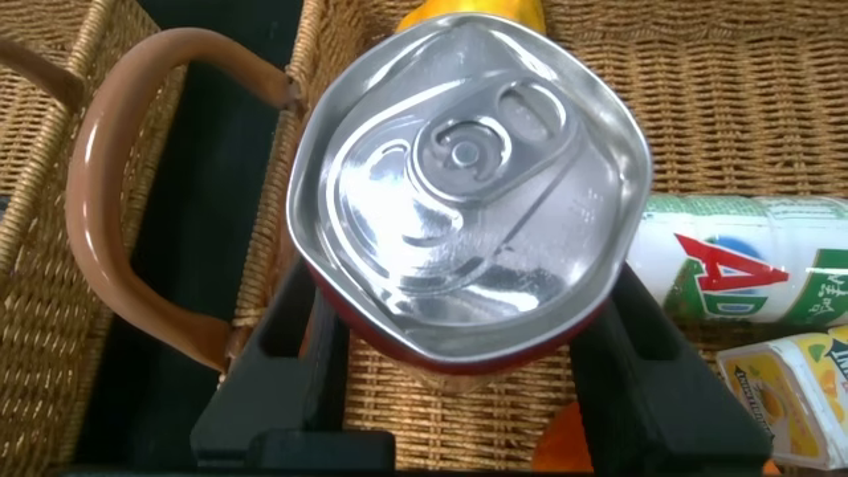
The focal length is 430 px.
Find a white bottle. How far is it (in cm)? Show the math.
Pixel: (742, 259)
Endpoints: (737, 320), (739, 197)
Apparent span = √((739 - 737)² + (320 - 197)²) = 123 px
Actual span ≈ 4.8 cm
Depth = focal length · actual span / apparent span = 430 · 4.8 / 123 = 16.8 cm
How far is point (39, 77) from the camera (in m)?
0.176
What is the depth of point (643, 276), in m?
0.161
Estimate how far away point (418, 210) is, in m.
0.084
